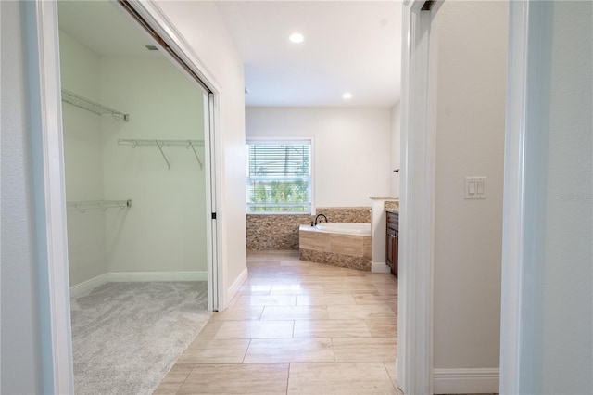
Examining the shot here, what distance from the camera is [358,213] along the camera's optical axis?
509 cm

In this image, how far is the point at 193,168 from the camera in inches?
130

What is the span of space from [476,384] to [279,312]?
153 cm

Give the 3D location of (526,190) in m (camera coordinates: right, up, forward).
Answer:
(0.50, 0.02, 0.58)

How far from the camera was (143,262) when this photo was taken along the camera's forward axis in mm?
3281

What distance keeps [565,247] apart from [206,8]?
258 centimetres

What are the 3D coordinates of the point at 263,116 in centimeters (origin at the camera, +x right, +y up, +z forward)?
(-64, 157, 512)

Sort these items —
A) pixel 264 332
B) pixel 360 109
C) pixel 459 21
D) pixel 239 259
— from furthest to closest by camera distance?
pixel 360 109 > pixel 239 259 > pixel 264 332 > pixel 459 21

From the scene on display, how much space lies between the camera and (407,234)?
4.67ft

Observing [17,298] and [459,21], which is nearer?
[17,298]

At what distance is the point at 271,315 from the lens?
2.41 metres

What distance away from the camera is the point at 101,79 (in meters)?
3.17

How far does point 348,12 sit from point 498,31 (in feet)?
4.59

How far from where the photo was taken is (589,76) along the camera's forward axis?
19.1 inches

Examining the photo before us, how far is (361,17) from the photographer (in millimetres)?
2457

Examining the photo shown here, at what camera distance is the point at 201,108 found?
327 cm

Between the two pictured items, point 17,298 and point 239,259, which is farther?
point 239,259

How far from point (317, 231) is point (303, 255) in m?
0.48

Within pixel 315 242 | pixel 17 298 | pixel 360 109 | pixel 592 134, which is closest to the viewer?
pixel 592 134

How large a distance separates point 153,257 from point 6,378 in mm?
2822

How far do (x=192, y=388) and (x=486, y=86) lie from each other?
237cm

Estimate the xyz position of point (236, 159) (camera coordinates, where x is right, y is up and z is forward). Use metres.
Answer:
(-0.69, 0.45, 3.07)

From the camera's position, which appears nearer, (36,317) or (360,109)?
(36,317)
